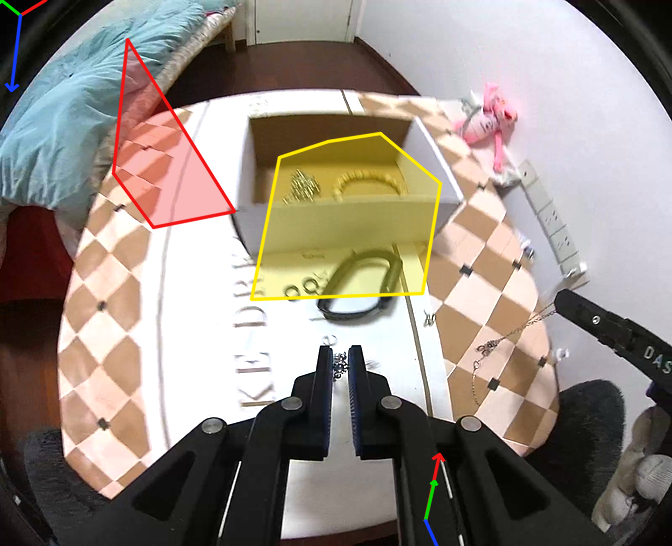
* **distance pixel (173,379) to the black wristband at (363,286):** 187 mm.
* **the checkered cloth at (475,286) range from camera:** 242 mm.
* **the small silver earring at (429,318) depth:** 223 mm.
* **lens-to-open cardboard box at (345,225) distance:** 200 mm.
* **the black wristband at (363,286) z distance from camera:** 227 mm.
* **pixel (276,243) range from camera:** 211 mm.
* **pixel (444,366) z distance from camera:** 209 mm.
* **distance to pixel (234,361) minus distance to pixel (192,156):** -72 mm.
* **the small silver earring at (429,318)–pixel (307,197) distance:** 167 mm.
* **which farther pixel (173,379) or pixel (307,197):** Pixel (307,197).
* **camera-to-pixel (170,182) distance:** 243 mm.
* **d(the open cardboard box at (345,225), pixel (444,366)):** 151 mm.
